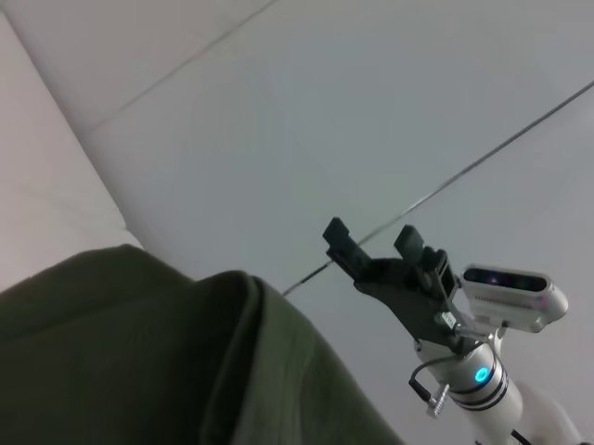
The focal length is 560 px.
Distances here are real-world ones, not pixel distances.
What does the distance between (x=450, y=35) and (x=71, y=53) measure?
60.5cm

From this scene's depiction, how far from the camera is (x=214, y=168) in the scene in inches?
34.63

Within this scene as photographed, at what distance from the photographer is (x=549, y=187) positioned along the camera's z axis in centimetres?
82.1

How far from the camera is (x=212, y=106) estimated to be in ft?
2.937

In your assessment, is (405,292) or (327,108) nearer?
(405,292)

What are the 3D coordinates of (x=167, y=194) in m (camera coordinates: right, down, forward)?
(-0.192, -0.050, 0.880)

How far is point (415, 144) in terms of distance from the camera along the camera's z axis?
0.854m

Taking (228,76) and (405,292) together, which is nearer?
(405,292)

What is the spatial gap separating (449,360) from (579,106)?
509 millimetres

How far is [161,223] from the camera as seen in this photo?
0.873 metres

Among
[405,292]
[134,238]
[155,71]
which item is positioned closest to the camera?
[405,292]

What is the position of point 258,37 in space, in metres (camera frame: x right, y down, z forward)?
(-0.052, -0.301, 0.903)

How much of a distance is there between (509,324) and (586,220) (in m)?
0.310

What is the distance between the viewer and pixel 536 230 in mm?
814

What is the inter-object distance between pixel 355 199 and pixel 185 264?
27.6 centimetres

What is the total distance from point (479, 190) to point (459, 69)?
18.8cm

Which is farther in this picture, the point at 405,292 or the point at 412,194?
the point at 412,194

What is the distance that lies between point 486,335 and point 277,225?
0.381 m

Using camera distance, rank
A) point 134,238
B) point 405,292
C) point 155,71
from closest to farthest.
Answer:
point 405,292, point 134,238, point 155,71

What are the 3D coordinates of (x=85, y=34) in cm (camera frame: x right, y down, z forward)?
(-33.4, -31.4, 93.1)

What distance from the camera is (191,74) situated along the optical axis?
2.972 feet

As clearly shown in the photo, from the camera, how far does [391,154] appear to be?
2.806ft

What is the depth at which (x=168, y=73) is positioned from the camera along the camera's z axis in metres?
0.911
